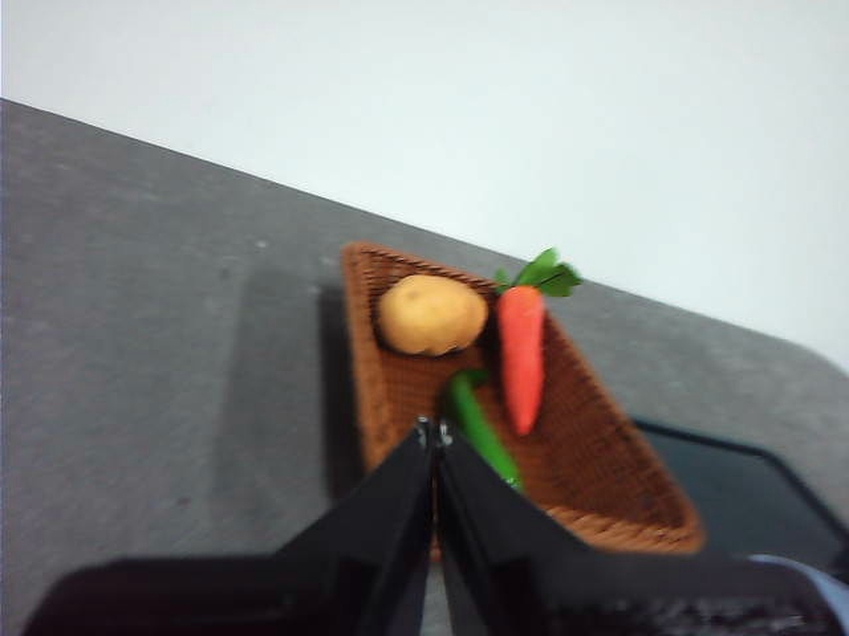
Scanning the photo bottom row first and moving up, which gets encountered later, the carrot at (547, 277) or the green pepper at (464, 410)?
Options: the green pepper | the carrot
the carrot
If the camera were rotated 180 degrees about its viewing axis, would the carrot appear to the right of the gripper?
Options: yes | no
no
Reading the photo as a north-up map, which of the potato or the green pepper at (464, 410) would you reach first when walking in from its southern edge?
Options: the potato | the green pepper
the green pepper
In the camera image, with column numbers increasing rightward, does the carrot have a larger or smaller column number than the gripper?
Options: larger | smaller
larger
